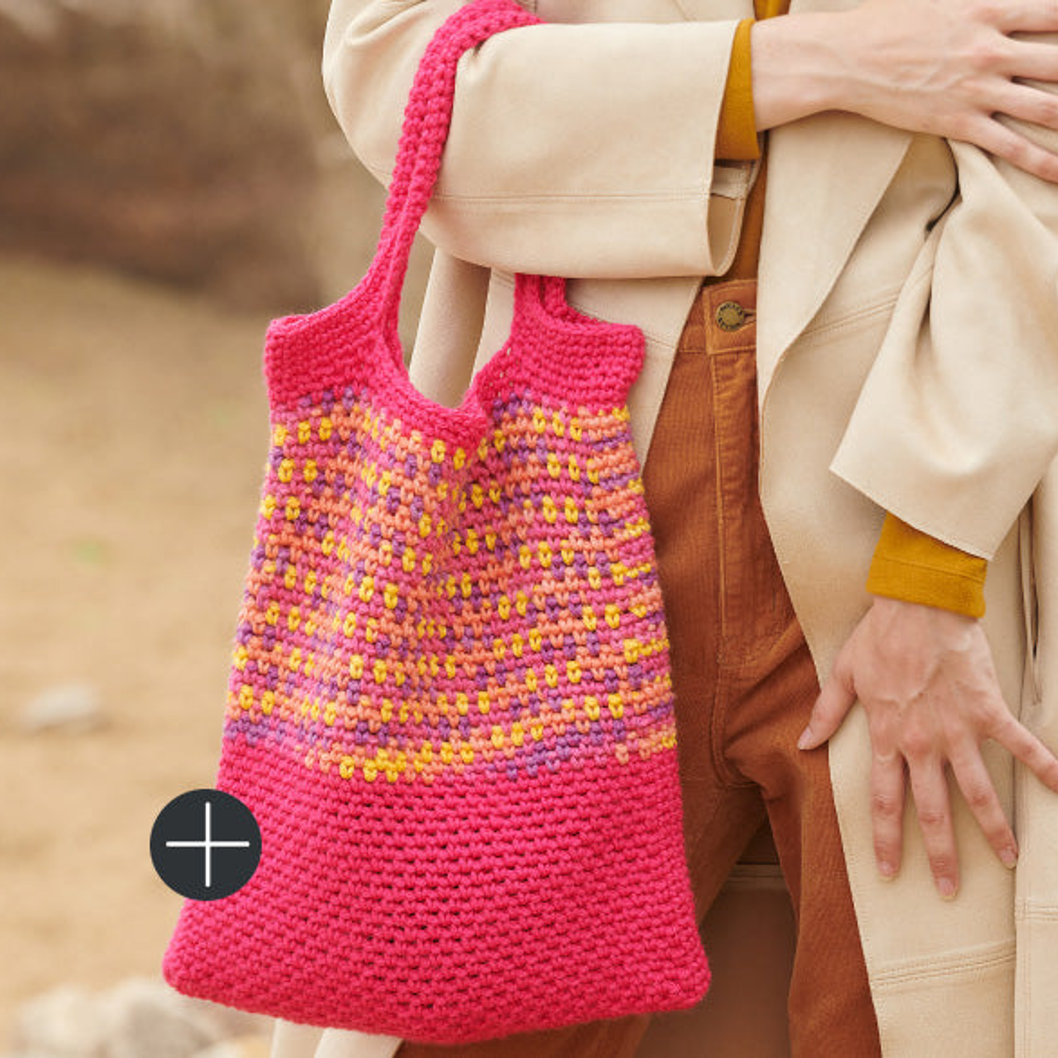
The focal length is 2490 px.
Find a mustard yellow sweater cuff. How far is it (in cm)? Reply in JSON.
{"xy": [739, 103], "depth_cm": 131.3}
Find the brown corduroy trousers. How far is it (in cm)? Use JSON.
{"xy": [737, 746], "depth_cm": 137.3}
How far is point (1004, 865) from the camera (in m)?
1.34
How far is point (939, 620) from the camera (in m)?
1.30
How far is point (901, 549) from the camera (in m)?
1.30
